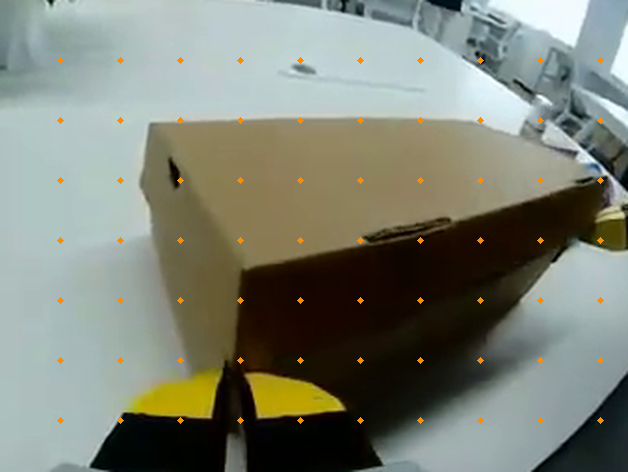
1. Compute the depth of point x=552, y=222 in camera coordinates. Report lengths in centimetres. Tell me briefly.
Maybe 18.6cm.
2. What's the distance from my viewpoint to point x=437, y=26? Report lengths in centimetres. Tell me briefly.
Point x=437, y=26 sits about 327.4cm away.
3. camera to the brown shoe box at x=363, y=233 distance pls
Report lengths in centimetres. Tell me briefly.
Roughly 12.2cm from the viewpoint.
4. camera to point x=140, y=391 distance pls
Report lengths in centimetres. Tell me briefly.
I'd estimate 18.6cm.
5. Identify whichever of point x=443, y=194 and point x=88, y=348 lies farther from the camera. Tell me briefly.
I think point x=88, y=348.
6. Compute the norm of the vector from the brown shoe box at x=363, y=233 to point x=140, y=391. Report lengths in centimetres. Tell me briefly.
Roughly 15.1cm.
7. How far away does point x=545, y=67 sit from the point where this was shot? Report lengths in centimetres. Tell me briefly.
About 398.7cm.
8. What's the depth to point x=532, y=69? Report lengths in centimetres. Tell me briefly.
It's roughly 414.3cm from the lens.
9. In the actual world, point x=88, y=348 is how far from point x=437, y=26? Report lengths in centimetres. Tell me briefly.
Approximately 393.7cm.
